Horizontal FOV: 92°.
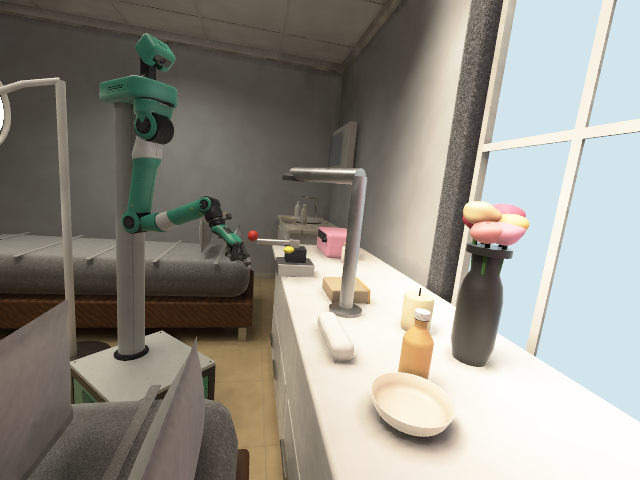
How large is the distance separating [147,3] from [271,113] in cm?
146.1

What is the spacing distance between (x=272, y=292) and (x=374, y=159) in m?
1.884

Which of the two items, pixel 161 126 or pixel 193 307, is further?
pixel 193 307

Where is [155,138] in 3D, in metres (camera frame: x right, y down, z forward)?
(-0.676, -0.417, 1.267)

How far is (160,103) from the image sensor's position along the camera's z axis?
1.249 m

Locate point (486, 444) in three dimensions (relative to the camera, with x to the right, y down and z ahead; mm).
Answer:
(303, 372, 560)

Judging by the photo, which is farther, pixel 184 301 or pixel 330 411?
pixel 184 301

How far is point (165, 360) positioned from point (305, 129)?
9.925 feet

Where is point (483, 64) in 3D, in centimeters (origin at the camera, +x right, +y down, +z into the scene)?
(65.5, -70.3, 123.3)

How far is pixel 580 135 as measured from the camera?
874 millimetres

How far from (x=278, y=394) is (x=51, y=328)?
123.6cm

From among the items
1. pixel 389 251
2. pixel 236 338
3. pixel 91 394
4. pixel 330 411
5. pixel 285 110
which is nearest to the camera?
pixel 330 411

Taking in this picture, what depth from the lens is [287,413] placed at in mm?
1257

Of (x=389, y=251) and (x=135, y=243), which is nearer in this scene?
(x=135, y=243)

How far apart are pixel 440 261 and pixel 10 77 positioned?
441.1 cm

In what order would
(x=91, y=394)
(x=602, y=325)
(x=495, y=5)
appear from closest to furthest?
(x=602, y=325) → (x=495, y=5) → (x=91, y=394)

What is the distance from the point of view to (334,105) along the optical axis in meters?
3.796

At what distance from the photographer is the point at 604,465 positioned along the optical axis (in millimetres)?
538

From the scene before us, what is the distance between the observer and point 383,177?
7.829 feet

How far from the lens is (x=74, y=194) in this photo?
11.193 feet

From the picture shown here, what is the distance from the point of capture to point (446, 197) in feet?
4.608

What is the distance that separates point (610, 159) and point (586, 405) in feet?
2.021

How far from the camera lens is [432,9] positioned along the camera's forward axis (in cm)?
182.2
